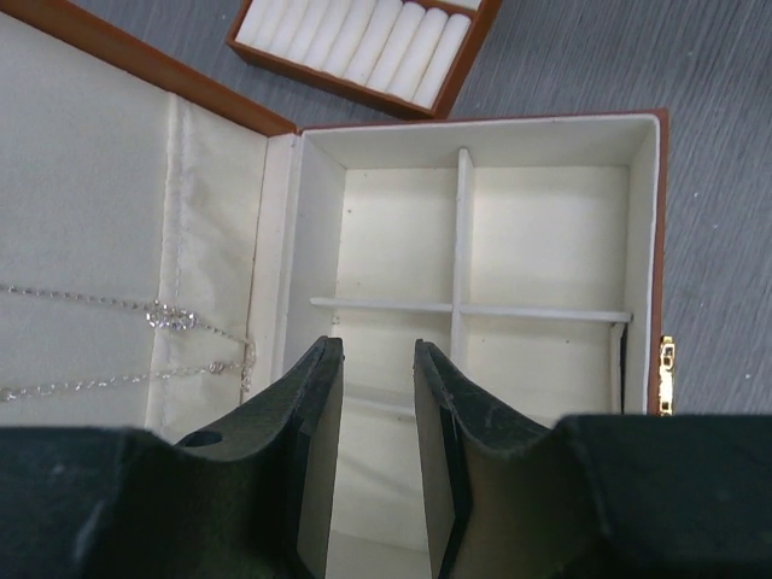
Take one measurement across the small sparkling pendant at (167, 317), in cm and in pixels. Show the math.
Real size ~ 2.1 cm
Edges: (148, 312), (195, 325)
Apparent size = sqrt((195 - 148)**2 + (325 - 312)**2) = 49 px
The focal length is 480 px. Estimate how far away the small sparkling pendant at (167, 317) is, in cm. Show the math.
Distance = focal length * real size / apparent size = 480 * 2.1 / 49 = 20.6 cm
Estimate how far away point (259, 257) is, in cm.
24.7
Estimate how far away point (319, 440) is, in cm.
9.5
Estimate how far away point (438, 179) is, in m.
0.277
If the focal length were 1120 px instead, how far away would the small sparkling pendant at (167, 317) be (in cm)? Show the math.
Distance = focal length * real size / apparent size = 1120 * 2.1 / 49 = 48.0 cm
